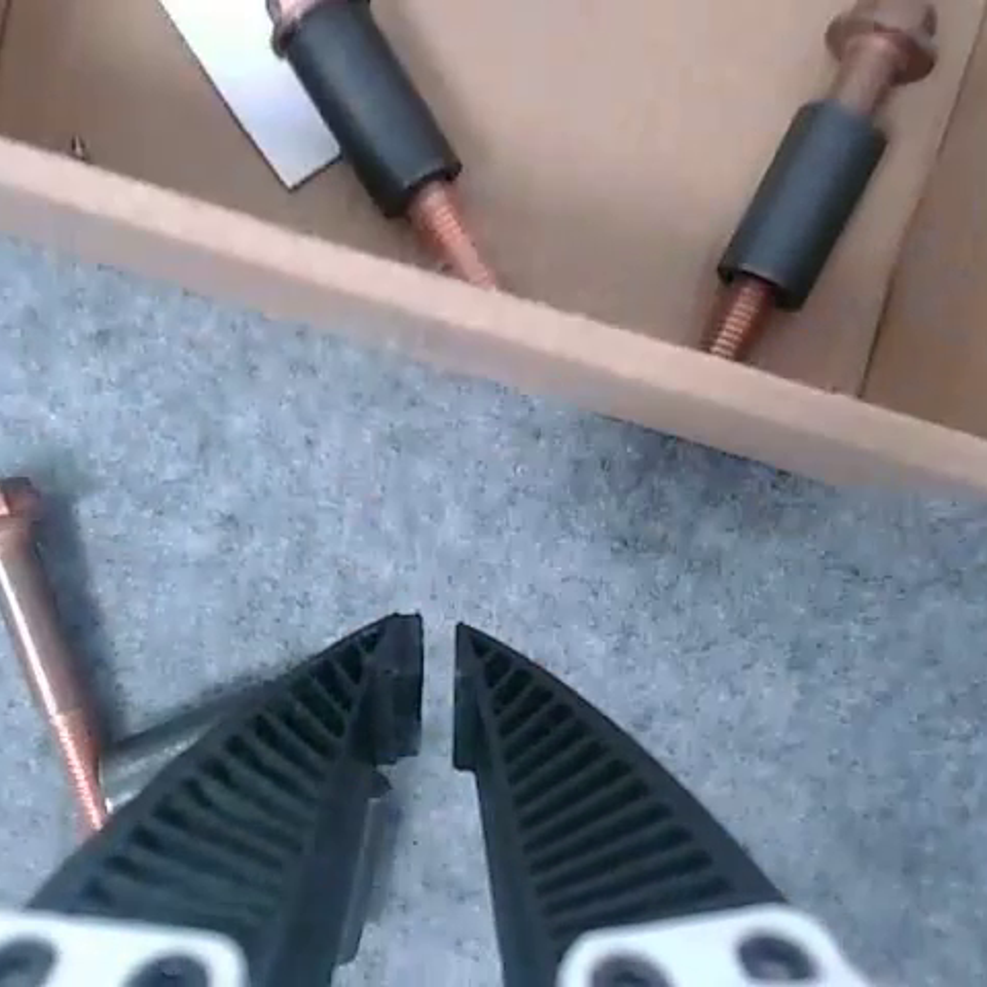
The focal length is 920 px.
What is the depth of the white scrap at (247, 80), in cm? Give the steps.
True size ≈ 1.4 cm
Opposite edges: (222, 97), (281, 59)
Apparent size = √((281 − 222)² + (97 − 59)²) = 70 px
Distance from the camera = focal length × true size ÷ apparent size = 920 × 1.4 ÷ 70 = 18.4 cm
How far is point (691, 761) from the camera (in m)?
0.191
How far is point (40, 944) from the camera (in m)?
0.071
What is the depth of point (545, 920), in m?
0.082
